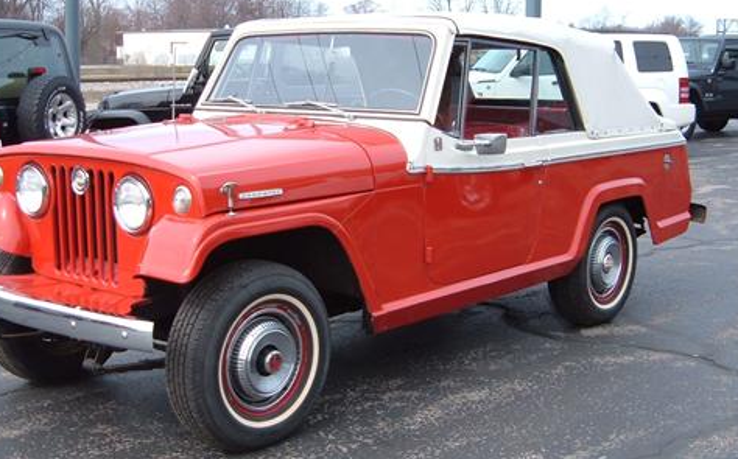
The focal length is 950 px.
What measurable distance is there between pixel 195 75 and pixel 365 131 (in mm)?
6750

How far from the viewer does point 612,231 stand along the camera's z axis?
6.24 metres

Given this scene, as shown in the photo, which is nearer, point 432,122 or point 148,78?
point 432,122

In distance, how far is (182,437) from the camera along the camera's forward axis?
423 centimetres

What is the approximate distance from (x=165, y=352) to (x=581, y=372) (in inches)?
96.0

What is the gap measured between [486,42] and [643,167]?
1.66 meters

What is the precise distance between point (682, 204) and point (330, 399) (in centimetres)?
330

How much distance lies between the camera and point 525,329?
6.12m

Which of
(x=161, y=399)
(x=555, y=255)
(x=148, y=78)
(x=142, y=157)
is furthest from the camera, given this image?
(x=148, y=78)

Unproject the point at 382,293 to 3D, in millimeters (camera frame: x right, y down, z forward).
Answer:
(62, 302, 4513)

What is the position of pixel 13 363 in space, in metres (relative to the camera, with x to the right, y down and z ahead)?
(-1.78, 0.67, 4.69)

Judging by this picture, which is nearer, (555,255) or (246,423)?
(246,423)

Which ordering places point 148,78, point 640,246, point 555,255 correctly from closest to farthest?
point 555,255, point 640,246, point 148,78

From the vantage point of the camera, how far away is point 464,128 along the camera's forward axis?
5091mm

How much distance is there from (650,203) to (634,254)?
355 mm

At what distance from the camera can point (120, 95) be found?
11748mm

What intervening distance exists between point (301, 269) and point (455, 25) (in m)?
1.57

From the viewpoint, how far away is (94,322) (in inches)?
149

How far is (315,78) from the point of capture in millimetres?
5284

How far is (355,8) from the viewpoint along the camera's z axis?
25.2 meters

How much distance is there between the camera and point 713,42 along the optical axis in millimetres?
18714

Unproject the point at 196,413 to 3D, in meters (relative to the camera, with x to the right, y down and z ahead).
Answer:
(-0.69, 0.74, 3.83)

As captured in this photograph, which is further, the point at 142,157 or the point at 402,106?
the point at 402,106
